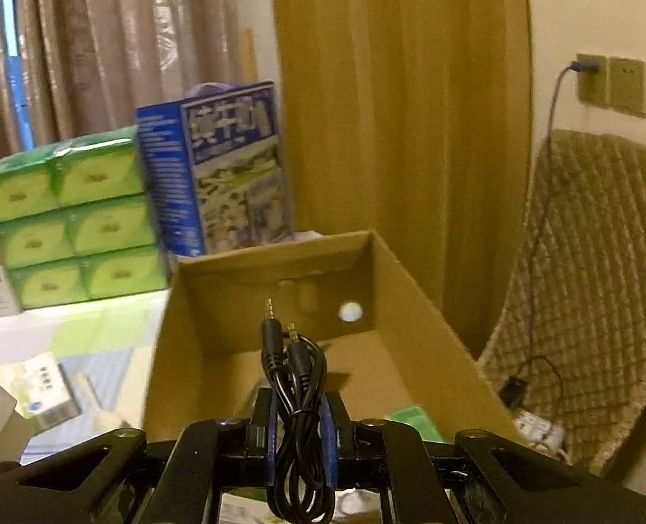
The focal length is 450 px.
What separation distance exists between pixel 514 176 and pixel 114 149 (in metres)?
0.757

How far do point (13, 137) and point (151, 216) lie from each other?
3.676ft

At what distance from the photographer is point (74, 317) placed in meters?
0.628

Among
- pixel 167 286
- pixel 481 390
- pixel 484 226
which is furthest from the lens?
pixel 484 226

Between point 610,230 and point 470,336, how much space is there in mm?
498

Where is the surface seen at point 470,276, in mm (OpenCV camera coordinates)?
(322, 29, 978)

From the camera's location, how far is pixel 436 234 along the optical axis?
35.83 inches

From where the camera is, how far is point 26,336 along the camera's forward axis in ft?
1.917

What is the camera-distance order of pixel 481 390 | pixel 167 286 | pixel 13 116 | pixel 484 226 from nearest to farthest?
pixel 481 390 → pixel 167 286 → pixel 484 226 → pixel 13 116

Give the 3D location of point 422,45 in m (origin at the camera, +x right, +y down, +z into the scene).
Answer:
(0.181, -0.387, 0.748)

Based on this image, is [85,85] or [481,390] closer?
[481,390]

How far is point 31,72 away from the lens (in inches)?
48.53

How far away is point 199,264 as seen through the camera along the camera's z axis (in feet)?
1.532

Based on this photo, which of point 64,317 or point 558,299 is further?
point 558,299

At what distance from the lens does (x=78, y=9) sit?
124.3cm

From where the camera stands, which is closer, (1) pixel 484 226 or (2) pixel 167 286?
(2) pixel 167 286

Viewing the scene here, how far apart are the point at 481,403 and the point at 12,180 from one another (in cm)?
65.2

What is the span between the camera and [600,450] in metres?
0.604

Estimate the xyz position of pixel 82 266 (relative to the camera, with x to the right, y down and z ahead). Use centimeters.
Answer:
(-36.6, 0.3, 63.9)

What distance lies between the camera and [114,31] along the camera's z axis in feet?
4.278

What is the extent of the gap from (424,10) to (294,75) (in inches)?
10.56

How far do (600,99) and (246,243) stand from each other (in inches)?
25.59

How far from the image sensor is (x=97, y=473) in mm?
65
